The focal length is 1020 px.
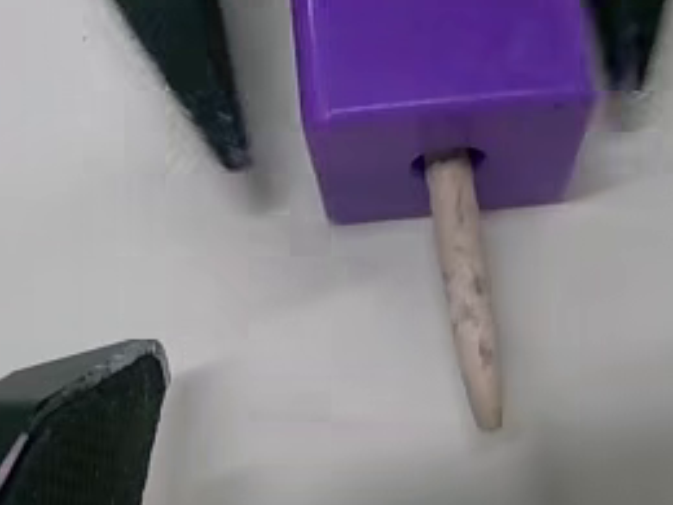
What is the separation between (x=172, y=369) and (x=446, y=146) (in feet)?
0.138

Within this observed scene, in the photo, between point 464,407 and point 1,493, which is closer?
point 1,493

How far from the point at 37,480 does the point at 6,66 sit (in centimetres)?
7.5

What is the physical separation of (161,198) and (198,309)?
0.57 inches

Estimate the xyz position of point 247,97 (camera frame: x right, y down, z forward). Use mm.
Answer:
(-11, -19, 125)

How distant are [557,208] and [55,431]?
0.067 metres

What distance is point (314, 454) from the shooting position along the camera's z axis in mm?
114

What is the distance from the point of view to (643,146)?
0.399 ft

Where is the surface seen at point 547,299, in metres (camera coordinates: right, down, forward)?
(0.025, 0.006, 0.117)

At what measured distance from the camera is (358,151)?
4.03 inches

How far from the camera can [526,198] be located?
11.5 centimetres

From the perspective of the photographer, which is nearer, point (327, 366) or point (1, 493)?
point (1, 493)

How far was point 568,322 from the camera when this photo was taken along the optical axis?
11.6 centimetres

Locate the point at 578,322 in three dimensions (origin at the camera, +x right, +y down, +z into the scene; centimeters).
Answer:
(2.8, 0.8, 11.6)

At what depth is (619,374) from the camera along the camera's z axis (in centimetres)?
11.4

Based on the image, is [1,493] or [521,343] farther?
[521,343]

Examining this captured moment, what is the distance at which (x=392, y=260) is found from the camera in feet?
0.393

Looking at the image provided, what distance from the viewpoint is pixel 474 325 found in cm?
10.3

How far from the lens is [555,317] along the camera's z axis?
0.117 m

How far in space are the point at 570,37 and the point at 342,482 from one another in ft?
0.177
